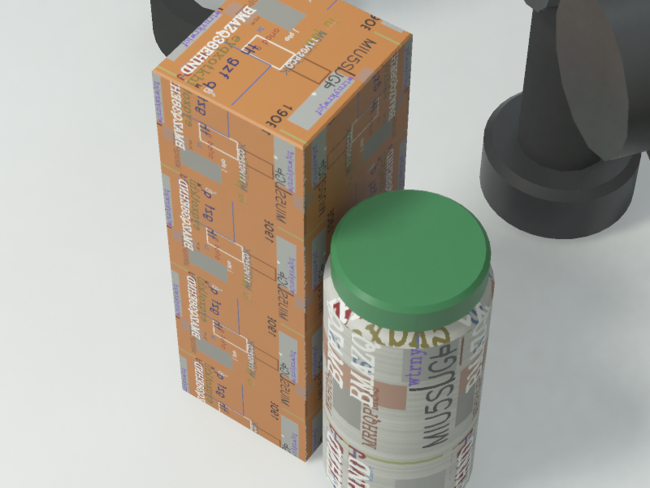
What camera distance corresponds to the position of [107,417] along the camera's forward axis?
82.5 centimetres

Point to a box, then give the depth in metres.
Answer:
(271,193), 0.683 metres

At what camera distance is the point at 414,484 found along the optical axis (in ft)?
2.50

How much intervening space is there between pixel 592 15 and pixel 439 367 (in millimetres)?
177

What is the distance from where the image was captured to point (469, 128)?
93.7 centimetres

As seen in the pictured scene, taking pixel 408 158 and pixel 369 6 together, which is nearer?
pixel 408 158

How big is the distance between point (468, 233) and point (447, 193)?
211mm

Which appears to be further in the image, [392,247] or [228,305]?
[228,305]

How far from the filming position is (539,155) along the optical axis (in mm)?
870

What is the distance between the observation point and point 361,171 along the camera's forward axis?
70.9cm

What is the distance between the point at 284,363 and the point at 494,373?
0.12 meters

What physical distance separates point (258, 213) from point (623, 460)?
220 mm

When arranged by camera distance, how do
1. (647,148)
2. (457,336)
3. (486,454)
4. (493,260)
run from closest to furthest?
(647,148) < (457,336) < (486,454) < (493,260)

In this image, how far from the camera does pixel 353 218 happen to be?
70.4cm

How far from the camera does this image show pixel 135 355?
0.85 m

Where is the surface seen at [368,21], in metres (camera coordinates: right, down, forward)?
(0.016, -0.083, 0.693)

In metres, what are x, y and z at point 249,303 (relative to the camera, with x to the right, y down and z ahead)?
(-0.030, 0.024, 0.747)

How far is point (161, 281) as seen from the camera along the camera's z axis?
87.4 centimetres
